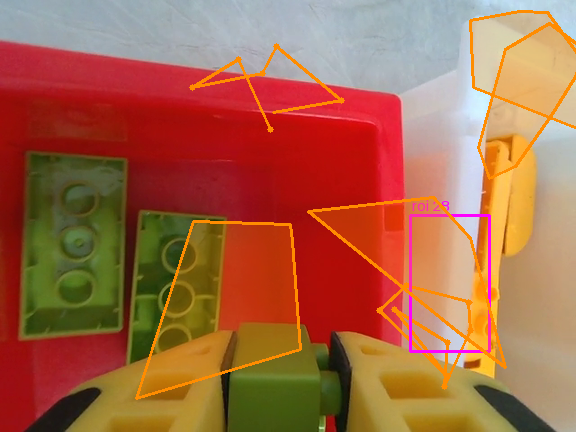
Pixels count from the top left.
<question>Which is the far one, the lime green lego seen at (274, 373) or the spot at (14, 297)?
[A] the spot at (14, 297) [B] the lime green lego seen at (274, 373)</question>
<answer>A</answer>
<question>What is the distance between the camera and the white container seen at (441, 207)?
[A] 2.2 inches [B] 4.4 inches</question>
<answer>B</answer>
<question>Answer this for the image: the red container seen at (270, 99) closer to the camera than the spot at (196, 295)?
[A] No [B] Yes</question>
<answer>B</answer>
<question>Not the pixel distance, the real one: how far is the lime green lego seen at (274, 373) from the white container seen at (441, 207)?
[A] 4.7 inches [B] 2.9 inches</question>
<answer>B</answer>
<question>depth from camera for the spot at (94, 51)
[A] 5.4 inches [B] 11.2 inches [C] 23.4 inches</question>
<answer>A</answer>
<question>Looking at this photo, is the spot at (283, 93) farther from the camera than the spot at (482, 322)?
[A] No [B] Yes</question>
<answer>A</answer>
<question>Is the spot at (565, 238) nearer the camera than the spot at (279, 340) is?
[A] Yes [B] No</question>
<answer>B</answer>
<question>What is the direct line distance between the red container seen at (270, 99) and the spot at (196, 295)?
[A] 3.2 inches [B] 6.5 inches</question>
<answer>A</answer>
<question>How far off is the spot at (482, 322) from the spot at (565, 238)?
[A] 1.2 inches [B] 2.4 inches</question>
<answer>B</answer>
